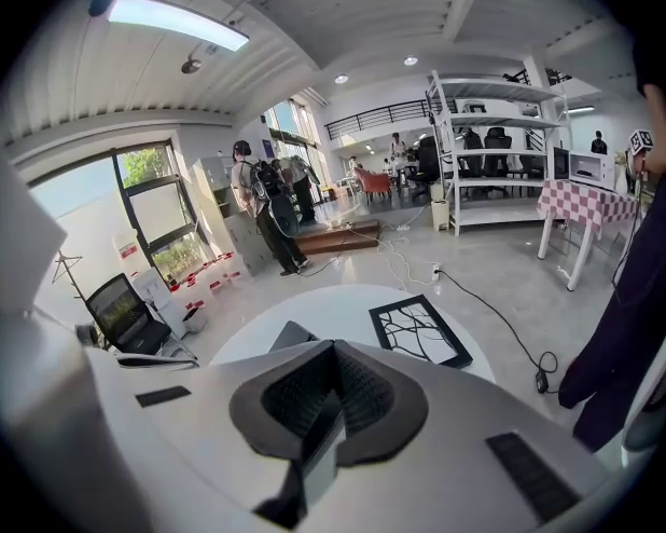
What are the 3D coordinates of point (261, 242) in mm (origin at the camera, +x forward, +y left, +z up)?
(2461, 1144, 385)

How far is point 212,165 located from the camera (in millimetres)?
1674

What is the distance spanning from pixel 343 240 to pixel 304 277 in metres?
0.829

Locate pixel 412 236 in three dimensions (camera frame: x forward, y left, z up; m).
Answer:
(2.017, -1.055, 0.396)

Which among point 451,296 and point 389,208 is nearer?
point 451,296

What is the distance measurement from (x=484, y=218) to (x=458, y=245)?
0.597m

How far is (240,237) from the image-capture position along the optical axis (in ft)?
6.978

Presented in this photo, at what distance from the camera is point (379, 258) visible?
70.38 inches

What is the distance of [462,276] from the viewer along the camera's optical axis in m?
1.142

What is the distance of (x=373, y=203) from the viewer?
330.9 cm

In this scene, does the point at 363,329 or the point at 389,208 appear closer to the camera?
the point at 363,329

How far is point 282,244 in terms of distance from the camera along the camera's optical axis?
1923 millimetres

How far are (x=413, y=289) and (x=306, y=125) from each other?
19.053 ft

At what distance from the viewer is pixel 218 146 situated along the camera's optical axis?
2068mm

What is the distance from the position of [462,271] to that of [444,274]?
17.8 cm

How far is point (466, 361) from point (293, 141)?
18.806 feet

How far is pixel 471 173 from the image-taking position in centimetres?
209.0

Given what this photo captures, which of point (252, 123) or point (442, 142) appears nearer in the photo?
point (442, 142)

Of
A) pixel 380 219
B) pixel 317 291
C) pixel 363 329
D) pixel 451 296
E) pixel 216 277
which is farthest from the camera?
pixel 380 219

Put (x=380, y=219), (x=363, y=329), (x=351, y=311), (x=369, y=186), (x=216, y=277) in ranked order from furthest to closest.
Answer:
(x=369, y=186) > (x=380, y=219) > (x=216, y=277) > (x=351, y=311) > (x=363, y=329)

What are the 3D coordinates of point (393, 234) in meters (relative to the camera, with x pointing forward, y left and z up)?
(2.242, -0.881, 0.461)

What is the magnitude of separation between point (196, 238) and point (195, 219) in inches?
12.45

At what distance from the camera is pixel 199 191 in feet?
5.777
